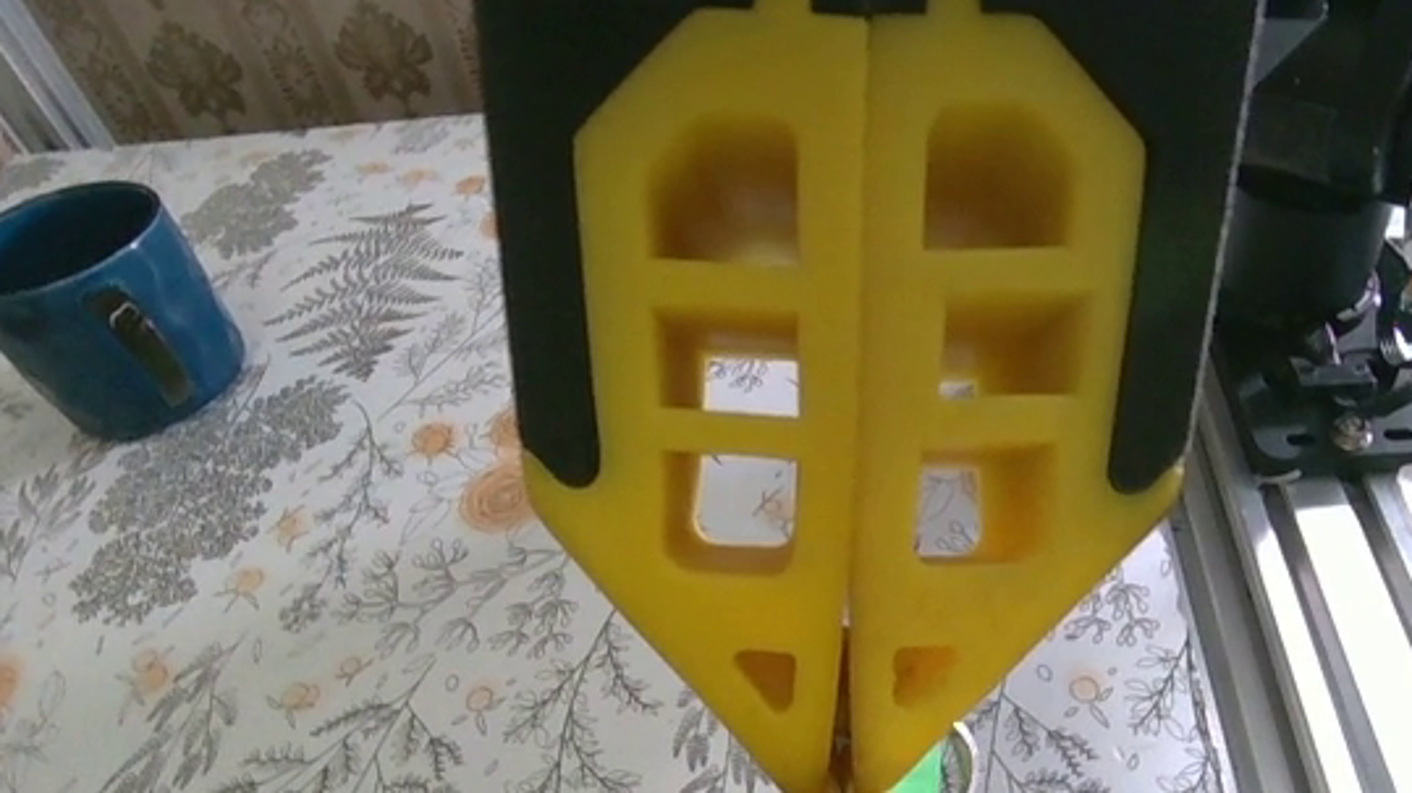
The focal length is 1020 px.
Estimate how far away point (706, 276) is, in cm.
7.2
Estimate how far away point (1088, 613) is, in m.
0.35
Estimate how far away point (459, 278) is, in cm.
53.1
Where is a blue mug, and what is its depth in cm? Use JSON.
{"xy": [103, 310], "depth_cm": 41.2}
